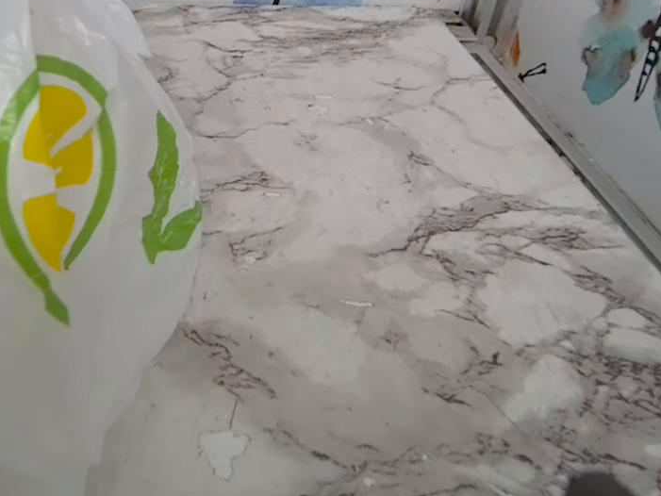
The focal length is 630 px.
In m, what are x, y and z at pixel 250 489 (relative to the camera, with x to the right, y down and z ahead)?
(-0.026, 0.068, 0.205)

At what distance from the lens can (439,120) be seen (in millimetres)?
382

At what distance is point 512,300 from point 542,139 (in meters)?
0.139

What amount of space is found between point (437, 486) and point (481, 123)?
0.226 m

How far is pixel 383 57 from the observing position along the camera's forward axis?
42.5 centimetres

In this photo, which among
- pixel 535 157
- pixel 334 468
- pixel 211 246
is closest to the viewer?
pixel 334 468

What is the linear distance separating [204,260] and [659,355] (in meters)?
0.186

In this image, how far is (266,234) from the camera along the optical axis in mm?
283

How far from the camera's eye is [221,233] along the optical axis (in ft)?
0.910

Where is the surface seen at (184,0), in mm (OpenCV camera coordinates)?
(-115, -181, 466)

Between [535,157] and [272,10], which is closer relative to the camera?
[535,157]

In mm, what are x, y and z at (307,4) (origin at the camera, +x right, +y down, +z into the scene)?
(-20, -187, 501)

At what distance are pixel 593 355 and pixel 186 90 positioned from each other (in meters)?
0.237

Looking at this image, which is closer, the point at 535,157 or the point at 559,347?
the point at 559,347

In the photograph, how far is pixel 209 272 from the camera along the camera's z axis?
261 mm

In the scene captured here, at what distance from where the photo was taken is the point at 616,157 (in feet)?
1.495

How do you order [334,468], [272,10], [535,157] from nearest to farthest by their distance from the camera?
[334,468]
[535,157]
[272,10]

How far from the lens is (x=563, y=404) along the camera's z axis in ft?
0.836

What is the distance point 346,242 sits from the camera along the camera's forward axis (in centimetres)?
29.0

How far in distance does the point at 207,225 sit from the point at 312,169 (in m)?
0.070

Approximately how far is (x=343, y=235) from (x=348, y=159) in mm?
56

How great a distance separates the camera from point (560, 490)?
0.754 ft

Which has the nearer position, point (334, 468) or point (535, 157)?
point (334, 468)
